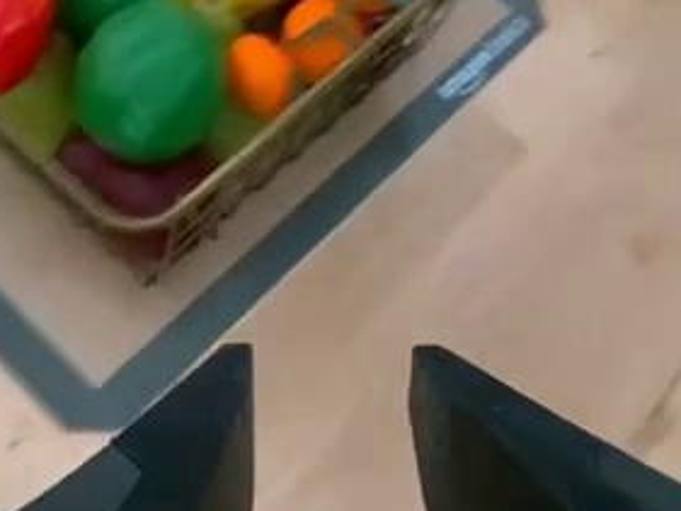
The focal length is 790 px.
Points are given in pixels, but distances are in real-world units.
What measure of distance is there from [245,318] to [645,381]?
216 mm

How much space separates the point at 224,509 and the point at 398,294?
366 mm

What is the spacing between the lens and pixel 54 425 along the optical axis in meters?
0.38

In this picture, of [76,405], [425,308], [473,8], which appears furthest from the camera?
[473,8]

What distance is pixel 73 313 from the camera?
40.6 cm

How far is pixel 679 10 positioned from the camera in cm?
56.6

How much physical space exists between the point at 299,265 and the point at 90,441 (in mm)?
145

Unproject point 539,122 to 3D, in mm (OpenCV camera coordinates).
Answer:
(123, -84, 506)

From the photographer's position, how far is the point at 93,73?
1.089 feet

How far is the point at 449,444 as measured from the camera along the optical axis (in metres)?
0.09

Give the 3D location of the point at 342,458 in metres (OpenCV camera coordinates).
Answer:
(0.000, 0.101, 0.394)

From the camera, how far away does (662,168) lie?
50.2 cm

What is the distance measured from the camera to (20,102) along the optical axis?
1.198 feet

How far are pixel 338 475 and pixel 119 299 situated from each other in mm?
147

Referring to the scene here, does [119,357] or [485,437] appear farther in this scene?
[119,357]

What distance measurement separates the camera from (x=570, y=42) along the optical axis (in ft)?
1.77

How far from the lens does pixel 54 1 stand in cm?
35.3

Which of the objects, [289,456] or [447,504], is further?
[289,456]

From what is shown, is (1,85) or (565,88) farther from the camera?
(565,88)

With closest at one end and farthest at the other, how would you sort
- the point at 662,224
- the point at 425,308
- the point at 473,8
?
the point at 425,308, the point at 662,224, the point at 473,8

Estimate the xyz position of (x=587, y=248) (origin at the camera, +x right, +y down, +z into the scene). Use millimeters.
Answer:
(141, -4, 469)

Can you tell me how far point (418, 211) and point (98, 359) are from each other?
0.20 meters

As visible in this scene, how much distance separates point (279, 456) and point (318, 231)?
12.9cm
